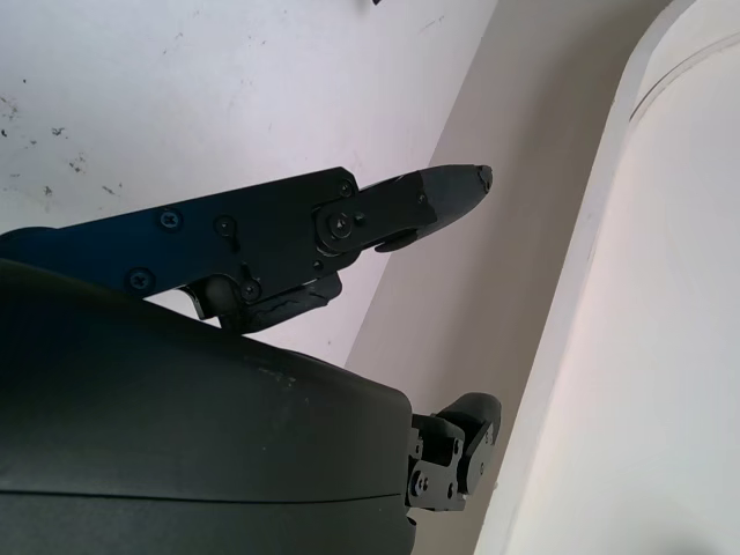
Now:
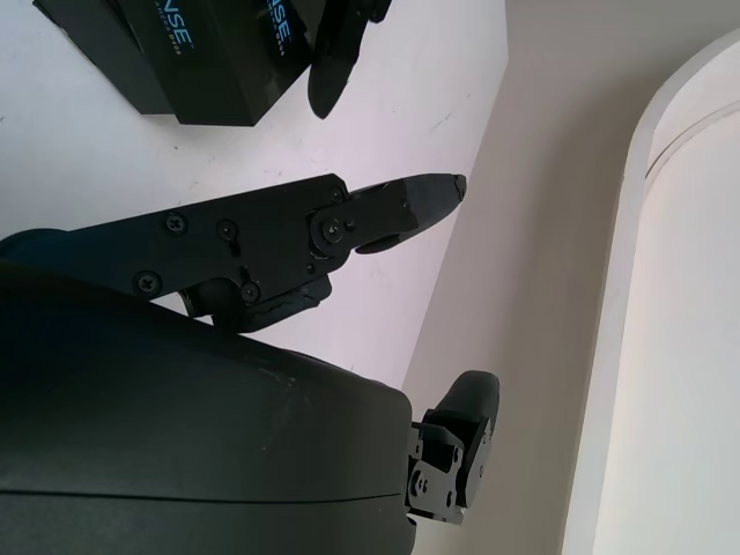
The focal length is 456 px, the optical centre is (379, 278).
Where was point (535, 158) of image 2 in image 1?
[531, 78]
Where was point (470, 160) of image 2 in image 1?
[464, 73]
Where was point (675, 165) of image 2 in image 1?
[669, 95]
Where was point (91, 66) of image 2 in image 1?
out of view
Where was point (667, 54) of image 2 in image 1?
out of view
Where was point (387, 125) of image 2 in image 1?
[378, 17]
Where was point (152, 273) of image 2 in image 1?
on the gripper
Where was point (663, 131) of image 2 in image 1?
[661, 57]
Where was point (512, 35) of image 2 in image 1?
out of view
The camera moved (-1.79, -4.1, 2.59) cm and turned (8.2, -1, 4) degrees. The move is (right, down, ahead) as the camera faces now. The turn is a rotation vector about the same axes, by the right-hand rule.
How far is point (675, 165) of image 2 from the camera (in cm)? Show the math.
Match in image 1: (669, 95)
Lens distortion: small
Corrected for the turn = (669, 95) rotated by (-8.2, 1, -4) degrees = (655, 147)
Shift in x = 655 - 675 = -20 px
Pixels from centre = 655 - 379 = 276 px
Depth = (focal length * move right - pixels from centre * move ahead) / shift = (456 * (-1.79) - 276 * 2.59) / (-20) = (-816.24 - 714.84) / (-20) = -1531.08 / (-20) = 76.6 cm
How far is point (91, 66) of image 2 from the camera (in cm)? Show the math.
Match in image 1: out of view, so can't triangulate
Estimated depth ≈ 20.6 cm
